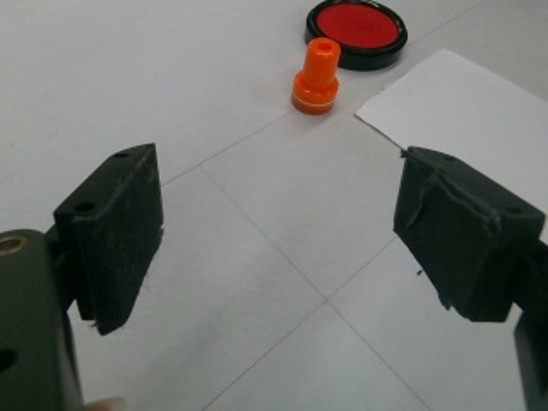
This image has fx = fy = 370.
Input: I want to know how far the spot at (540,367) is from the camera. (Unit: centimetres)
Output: 6.8 centimetres.
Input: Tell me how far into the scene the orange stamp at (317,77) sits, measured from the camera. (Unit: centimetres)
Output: 20.3 centimetres.
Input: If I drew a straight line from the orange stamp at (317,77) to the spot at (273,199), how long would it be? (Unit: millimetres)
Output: 74 millimetres.
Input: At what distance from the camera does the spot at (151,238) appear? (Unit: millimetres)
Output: 103 millimetres.
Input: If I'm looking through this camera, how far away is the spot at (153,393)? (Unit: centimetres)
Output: 12.8 centimetres.
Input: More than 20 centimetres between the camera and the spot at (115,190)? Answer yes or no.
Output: No.
